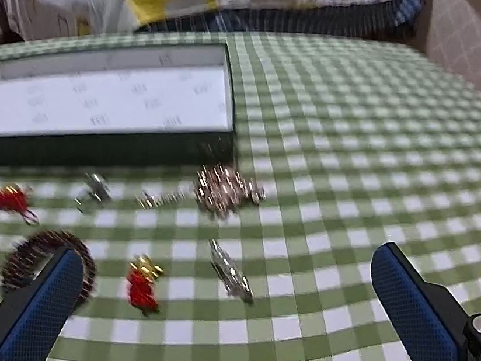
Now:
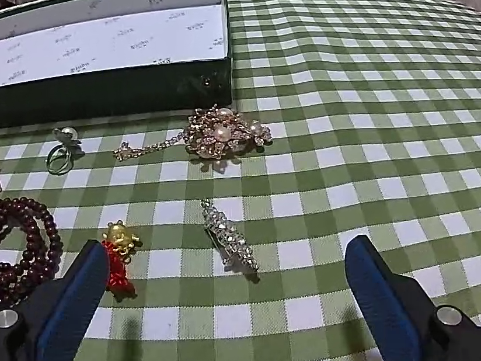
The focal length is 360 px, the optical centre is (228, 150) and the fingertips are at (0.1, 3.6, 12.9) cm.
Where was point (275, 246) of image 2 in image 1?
[265, 278]
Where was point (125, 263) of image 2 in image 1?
[151, 286]
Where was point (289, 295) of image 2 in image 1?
[276, 314]
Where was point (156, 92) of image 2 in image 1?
[170, 149]
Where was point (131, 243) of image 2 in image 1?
[154, 272]
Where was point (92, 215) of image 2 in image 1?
[121, 249]
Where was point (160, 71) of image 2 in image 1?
[176, 134]
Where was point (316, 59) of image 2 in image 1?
[304, 126]
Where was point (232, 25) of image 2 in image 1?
[232, 89]
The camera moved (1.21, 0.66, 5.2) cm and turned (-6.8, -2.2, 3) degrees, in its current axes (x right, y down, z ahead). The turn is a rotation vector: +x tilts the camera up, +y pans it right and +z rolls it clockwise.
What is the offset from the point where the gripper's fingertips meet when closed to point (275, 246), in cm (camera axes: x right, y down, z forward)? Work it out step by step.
In image 1: (265, 278)
Lens distortion: too large to triangulate
Depth by eye ≈ 15.6 cm
Right of the camera ≈ 2.1 cm
Down from the camera ≈ 4.3 cm
Offset = (right, down, depth) - fingertips = (2.1, 4.3, 15.6) - (0.1, 3.6, 12.9) = (2.0, 0.7, 2.7) cm
Is that point where the fingertips would close? no
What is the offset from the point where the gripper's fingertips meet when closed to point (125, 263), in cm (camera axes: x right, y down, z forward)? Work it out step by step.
In image 1: (151, 286)
Lens distortion: significant, but it mostly cancels in the depth
Corrected for the turn = (151, 286) rotated by (6.8, 2.2, -3) degrees = (174, 242)
Parallax in x = 174 - 125 = 49 px
Pixels from centre = 174 - 228 = -54 px
Depth = (focal length * move right - pixels from centre * move ahead) / parallax = (360 * 1.21 - (-54) * 5.2) / 49 = (435.6 - (-280.8)) / 49 = 716.4 / 49 = 14.6 cm
Right of the camera ≈ -4.4 cm
Down from the camera ≈ 4.9 cm
Offset = (right, down, depth) - fingertips = (-4.4, 4.9, 14.6) - (0.1, 3.6, 12.9) = (-4.5, 1.3, 1.7) cm
Is that point where the fingertips would close? maybe
